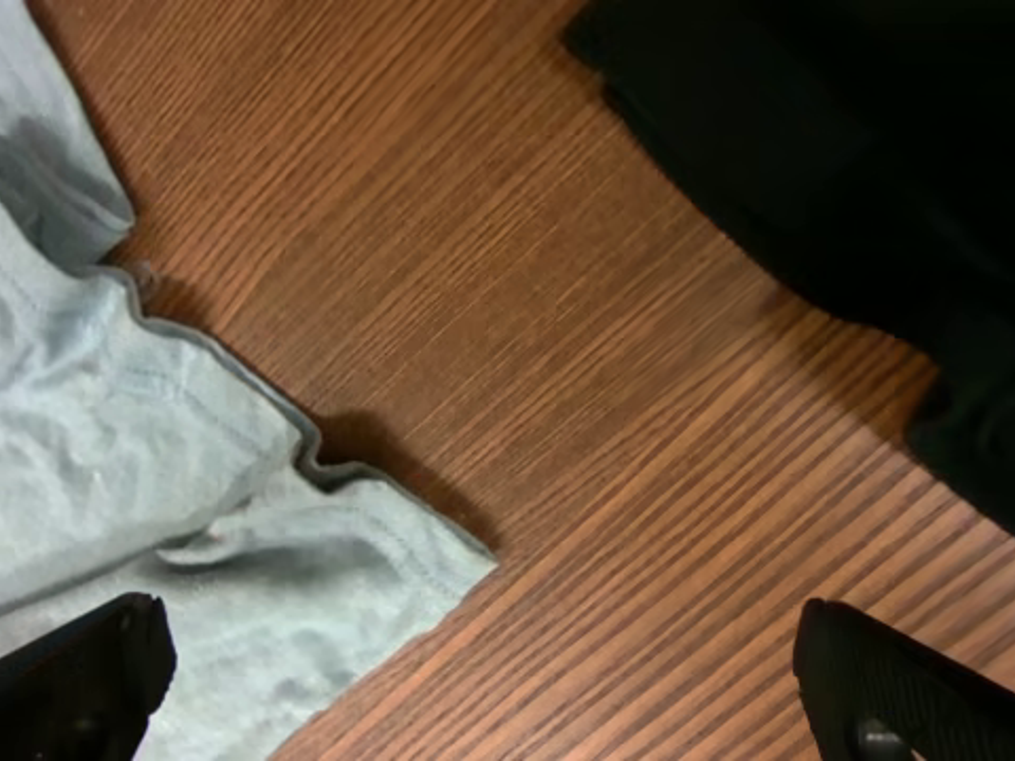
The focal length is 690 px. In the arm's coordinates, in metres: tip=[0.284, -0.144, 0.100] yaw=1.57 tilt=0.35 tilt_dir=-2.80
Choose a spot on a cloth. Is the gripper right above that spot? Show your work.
Cloth: pixel (62, 457)
Spot straight below the gripper: (528, 458)
Gap right in the image ≈ -0.155 m
Gap up in the image ≈ -0.007 m
Image right, in the arm's axes = (cos(yaw), sin(yaw)) = (cos(1.57), sin(1.57)) = (0.001, 1.000)
Image up, in the arm's axes = (-sin(yaw), cos(yaw)) = (-1.000, 0.001)
Move = gap right × image right + gap up × image up = -0.155 × (0.001, 1.000) + (-0.007) × (-1.000, 0.001) = (0.007, -0.155) m
Target = tip + move = (0.284, -0.144) + (0.007, -0.155) = (0.291, -0.299) m
Distance to move = √(0.007² + (-0.155)²) = 0.155 m
Lined up (within 0.02 m)? 0.155 ≥ 0.02, so no
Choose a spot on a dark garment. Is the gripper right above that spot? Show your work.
Dark garment: pixel (914, 144)
Spot straight below the gripper: (528, 458)
Gap right in the image ≈ 0.098 m
Gap up in the image ≈ 0.086 m
Image right, in the arm's axes = (cos(yaw), sin(yaw)) = (cos(1.57), sin(1.57)) = (0.001, 1.000)
Image up, in the arm's axes = (-sin(yaw), cos(yaw)) = (-1.000, 0.001)
Move = gap right × image right + gap up × image up = 0.098 × (0.001, 1.000) + 0.086 × (-1.000, 0.001) = (-0.086, 0.098) m
Target = tip + move = (0.284, -0.144) + (-0.086, 0.098) = (0.198, -0.046) m
Distance to move = √((-0.086)² + 0.098²) = 0.130 m
Lined up (within 0.02 m)? 0.130 ≥ 0.02, so no
